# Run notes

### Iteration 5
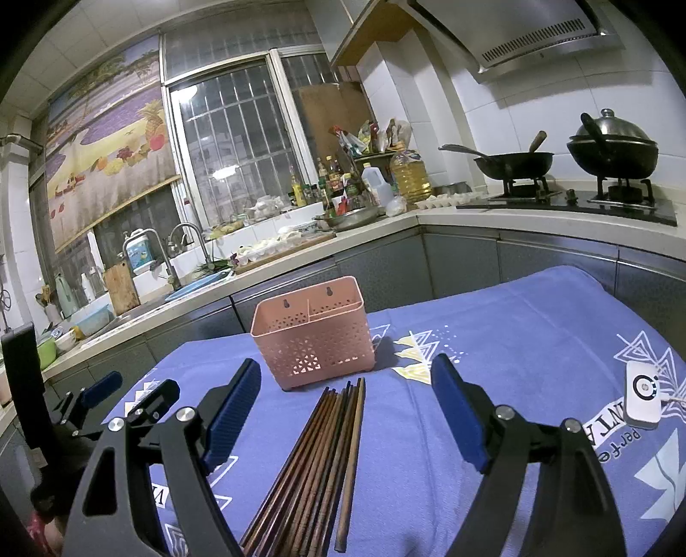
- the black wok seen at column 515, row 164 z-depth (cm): 62.0
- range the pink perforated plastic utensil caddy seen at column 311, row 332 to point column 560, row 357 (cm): 34.6

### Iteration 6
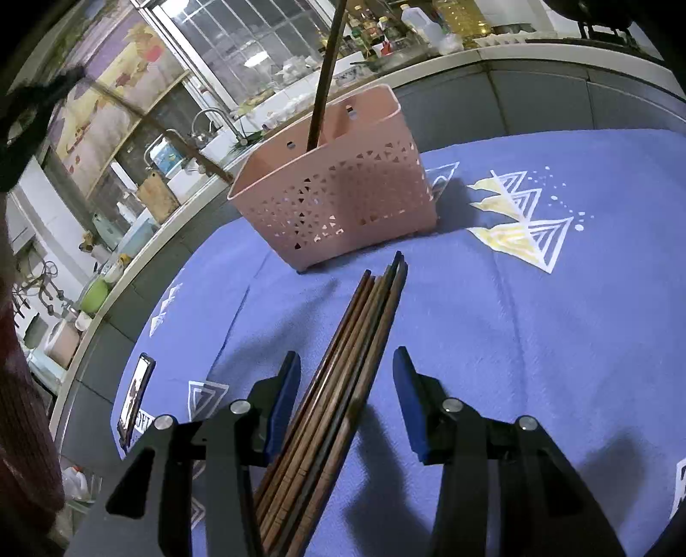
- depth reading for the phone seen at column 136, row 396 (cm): 29.9
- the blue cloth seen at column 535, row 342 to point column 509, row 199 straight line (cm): 13.7
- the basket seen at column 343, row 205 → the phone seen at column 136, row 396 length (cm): 42.0
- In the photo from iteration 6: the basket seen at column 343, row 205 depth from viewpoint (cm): 20.2
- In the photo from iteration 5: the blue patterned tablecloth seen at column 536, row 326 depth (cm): 33.2
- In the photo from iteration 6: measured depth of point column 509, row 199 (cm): 18.8
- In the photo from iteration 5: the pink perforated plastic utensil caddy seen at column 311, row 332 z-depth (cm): 34.9
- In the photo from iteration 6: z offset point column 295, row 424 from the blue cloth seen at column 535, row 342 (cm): 4.3
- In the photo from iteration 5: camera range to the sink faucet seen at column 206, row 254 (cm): 110.8
